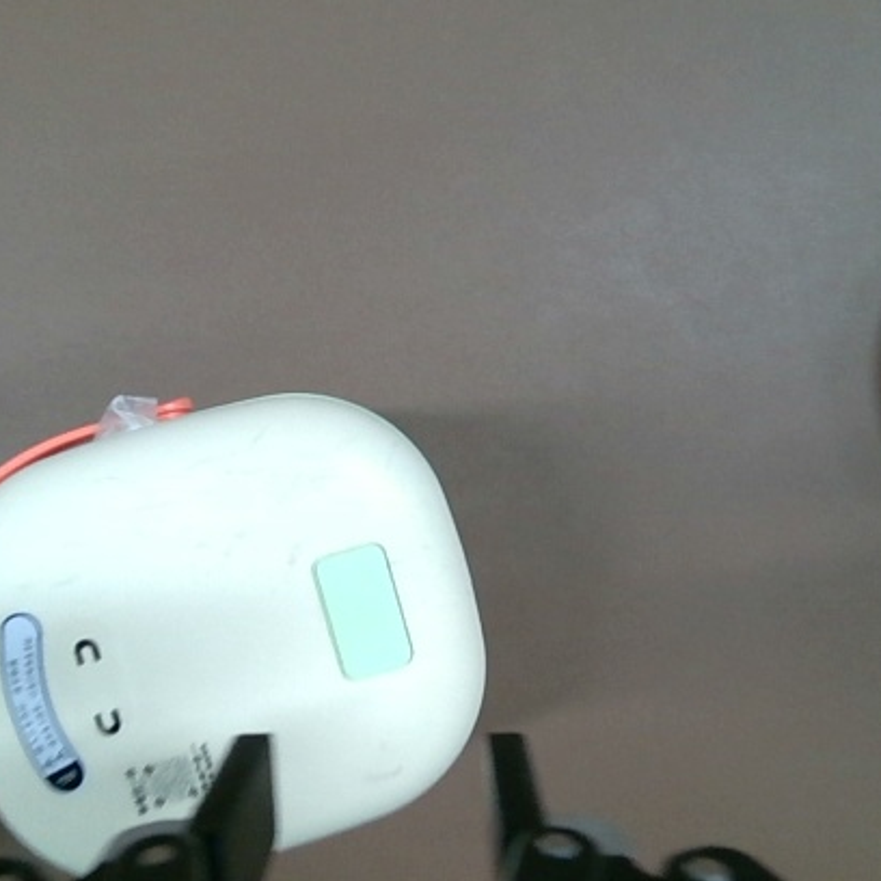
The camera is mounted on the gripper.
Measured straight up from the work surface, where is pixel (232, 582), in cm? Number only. 18.2
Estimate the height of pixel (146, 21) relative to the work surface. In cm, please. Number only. 0.0
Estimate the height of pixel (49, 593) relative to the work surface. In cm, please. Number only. 18.1
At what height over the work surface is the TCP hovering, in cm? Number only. 31.5
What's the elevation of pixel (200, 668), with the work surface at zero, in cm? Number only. 18.2
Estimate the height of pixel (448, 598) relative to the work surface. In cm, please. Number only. 17.2
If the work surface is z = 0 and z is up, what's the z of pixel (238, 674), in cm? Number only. 18.2
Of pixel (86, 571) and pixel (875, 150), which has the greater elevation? pixel (86, 571)
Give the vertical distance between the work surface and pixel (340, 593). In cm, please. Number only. 18.1
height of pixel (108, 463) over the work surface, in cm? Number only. 17.1
